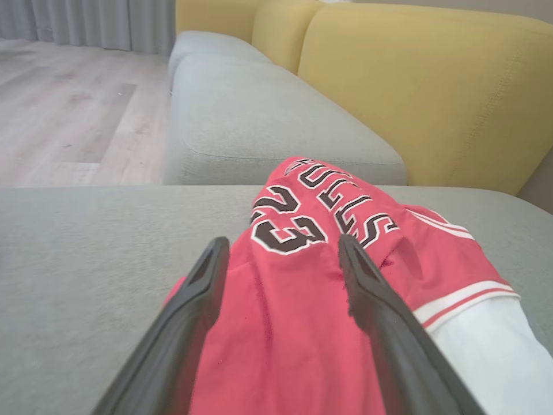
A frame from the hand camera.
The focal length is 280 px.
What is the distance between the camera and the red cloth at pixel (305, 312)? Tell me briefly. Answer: Estimated at 19.1 cm.
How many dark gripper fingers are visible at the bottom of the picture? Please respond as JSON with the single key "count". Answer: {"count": 2}
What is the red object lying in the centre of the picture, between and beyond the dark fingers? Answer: It is a red sports jersey with black lettering and numerals outlined in white.
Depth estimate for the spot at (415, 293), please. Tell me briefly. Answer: That's 21.7 cm.
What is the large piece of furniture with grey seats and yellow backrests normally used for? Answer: Sitting or reclining
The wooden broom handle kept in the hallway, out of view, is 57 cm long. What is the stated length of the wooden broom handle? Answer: The wooden broom handle is stated to be 57 cm long.
